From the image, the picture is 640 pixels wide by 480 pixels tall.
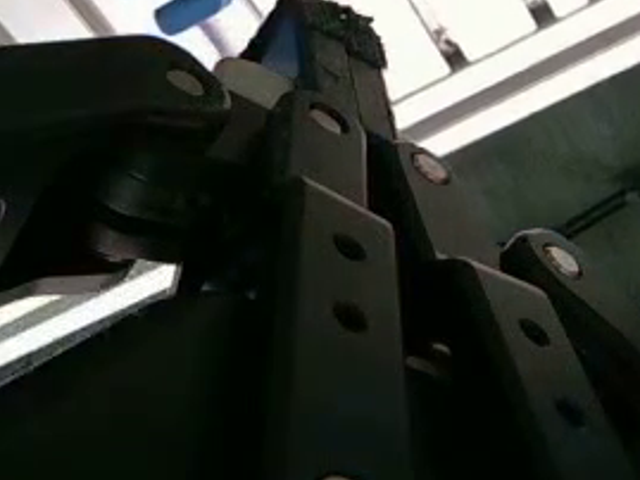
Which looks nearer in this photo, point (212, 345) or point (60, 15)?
point (212, 345)

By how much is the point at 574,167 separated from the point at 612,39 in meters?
1.09

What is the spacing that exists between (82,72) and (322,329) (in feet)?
0.14

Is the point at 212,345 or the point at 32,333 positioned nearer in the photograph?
the point at 212,345

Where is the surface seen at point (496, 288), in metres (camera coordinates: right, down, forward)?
(0.018, 0.005, 0.102)

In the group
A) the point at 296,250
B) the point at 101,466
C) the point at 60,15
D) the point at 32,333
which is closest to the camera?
the point at 101,466

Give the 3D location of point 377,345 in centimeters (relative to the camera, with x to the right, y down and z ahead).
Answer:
(0.5, 0.9, 8.4)

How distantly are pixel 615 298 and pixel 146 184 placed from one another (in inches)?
2.27

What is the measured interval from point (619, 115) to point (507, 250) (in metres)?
1.35

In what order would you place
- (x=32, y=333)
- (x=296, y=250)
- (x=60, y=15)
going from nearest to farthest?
(x=296, y=250) → (x=60, y=15) → (x=32, y=333)

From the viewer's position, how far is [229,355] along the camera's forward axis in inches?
3.36

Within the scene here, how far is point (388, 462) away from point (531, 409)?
0.02m

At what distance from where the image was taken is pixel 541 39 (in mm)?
394

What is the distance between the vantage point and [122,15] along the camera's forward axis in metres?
0.39

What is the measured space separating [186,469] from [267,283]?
23 mm

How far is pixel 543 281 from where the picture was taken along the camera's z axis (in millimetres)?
117

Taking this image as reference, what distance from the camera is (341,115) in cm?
12.6

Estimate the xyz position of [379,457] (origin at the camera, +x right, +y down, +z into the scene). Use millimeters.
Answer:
(4, 16, 73)

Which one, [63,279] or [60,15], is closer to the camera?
[63,279]

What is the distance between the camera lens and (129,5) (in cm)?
38.3

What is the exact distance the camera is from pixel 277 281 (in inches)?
3.43

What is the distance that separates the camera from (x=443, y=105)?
415 mm

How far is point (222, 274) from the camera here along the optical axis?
0.11 metres
